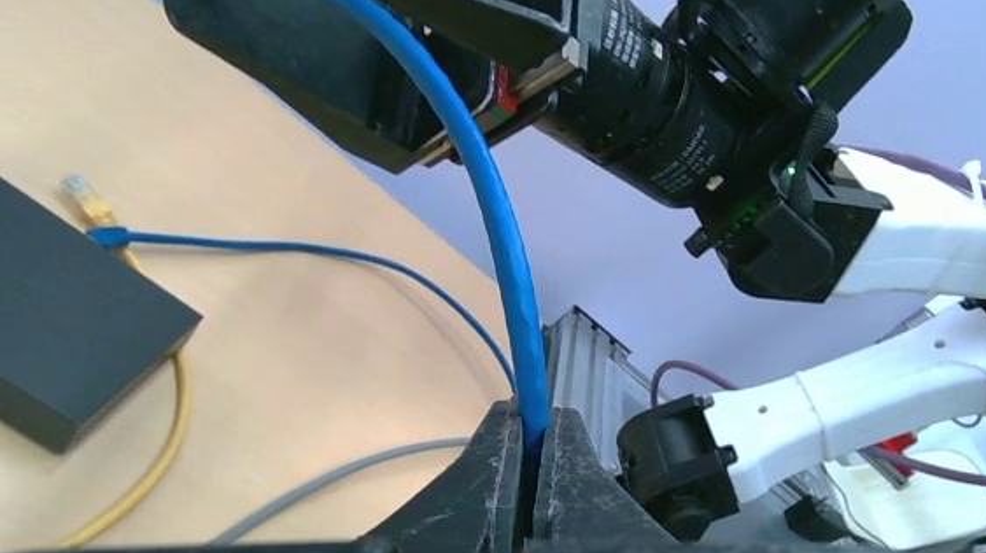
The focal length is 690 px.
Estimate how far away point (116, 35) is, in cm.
53.0
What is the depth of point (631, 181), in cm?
28.5
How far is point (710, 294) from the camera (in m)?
0.78
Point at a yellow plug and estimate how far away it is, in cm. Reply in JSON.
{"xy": [95, 210], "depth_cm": 39.8}
